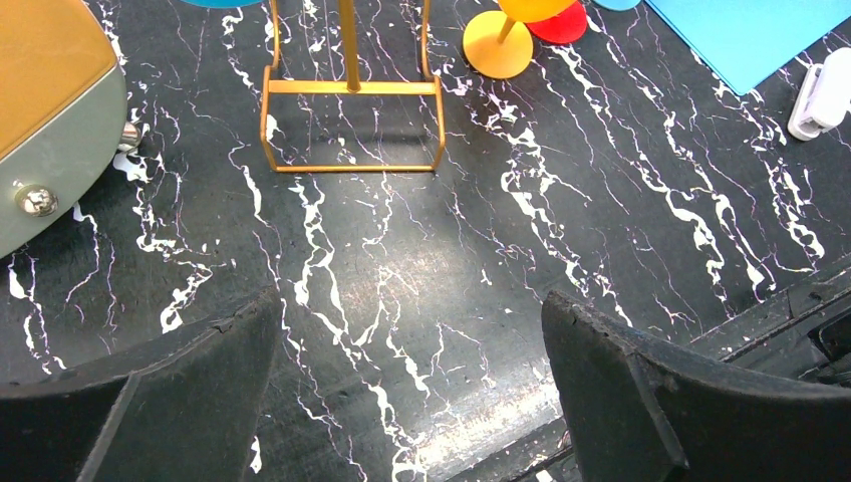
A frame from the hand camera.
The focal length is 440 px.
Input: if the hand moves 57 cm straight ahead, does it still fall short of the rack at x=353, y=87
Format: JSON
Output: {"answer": false}
